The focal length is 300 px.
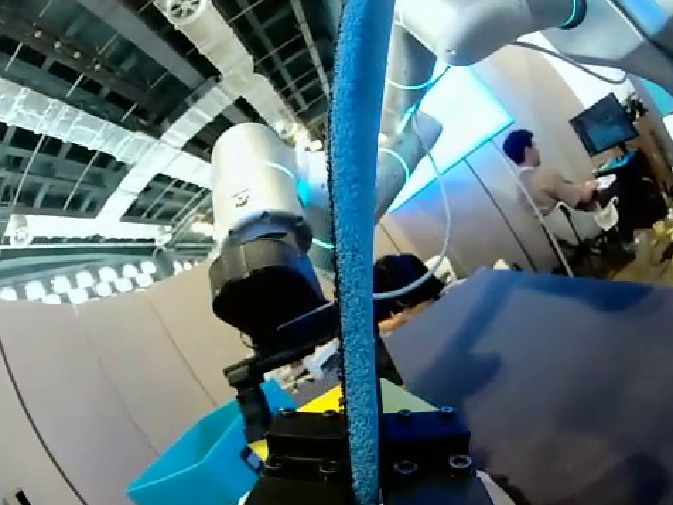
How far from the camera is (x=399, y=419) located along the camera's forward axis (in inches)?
3.00

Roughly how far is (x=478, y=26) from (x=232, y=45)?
16.605 feet

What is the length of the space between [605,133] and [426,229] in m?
1.69

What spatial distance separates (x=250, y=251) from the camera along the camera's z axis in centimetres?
18.5

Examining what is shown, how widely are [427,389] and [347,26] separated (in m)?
0.51

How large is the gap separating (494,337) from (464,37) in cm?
46.8

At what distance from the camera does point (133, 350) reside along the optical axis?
1.75 metres

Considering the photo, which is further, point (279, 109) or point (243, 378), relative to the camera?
point (279, 109)

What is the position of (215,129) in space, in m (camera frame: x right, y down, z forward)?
(-2.790, -2.782, 6.008)

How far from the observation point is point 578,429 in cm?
16.7

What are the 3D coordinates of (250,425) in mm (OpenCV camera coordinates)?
(-69, 130, 195)

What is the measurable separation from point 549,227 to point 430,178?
86.9 centimetres

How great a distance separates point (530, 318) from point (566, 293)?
0.08 metres

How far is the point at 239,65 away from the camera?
13.903 feet

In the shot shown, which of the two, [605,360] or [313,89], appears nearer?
[605,360]

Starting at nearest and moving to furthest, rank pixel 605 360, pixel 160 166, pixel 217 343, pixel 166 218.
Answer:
pixel 605 360, pixel 217 343, pixel 160 166, pixel 166 218

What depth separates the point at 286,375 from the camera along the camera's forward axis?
177.0 cm

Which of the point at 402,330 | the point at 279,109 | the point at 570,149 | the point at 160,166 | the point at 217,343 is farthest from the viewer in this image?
the point at 279,109

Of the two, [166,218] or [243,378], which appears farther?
[166,218]

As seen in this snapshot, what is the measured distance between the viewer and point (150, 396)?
64.08 inches

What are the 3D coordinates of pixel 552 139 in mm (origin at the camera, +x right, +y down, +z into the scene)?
(1654, -924, 1776)

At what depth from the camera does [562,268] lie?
1.75 metres

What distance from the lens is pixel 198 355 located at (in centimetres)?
220.4
